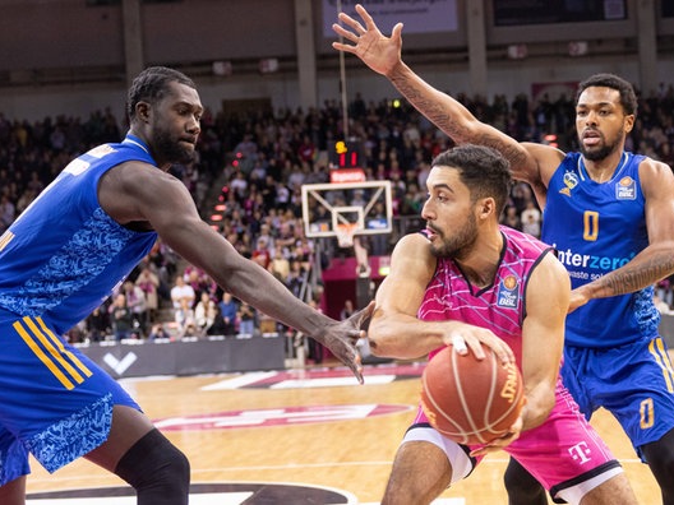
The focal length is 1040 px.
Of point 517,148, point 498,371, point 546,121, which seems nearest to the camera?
point 498,371

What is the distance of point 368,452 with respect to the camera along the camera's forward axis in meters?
9.29

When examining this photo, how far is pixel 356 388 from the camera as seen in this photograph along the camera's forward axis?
15724mm

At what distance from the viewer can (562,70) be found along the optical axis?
32.3 metres

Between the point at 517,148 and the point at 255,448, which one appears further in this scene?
the point at 255,448

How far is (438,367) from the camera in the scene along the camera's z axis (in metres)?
3.46

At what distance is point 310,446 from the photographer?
32.4ft

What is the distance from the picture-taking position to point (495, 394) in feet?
11.0

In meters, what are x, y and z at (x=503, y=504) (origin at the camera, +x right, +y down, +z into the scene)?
(1.09, 1.65, 6.80)

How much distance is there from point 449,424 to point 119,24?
3070 cm

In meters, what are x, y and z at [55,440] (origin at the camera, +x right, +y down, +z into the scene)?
(-1.00, 0.67, 3.73)

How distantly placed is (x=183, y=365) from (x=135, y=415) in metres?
16.9

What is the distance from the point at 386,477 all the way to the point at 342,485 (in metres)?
0.45

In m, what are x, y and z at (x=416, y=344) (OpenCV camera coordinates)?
(0.28, 0.32, 3.64)

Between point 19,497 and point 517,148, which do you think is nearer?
point 19,497

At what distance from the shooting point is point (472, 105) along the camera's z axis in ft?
98.0

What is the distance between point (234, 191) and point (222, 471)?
59.6ft

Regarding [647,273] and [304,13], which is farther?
[304,13]

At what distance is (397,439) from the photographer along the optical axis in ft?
33.1

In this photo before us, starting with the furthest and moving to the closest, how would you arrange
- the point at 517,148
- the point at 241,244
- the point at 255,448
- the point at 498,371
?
1. the point at 241,244
2. the point at 255,448
3. the point at 517,148
4. the point at 498,371

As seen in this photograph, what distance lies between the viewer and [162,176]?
364 cm

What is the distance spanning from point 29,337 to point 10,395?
217 millimetres

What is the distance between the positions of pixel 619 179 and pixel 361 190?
15310mm
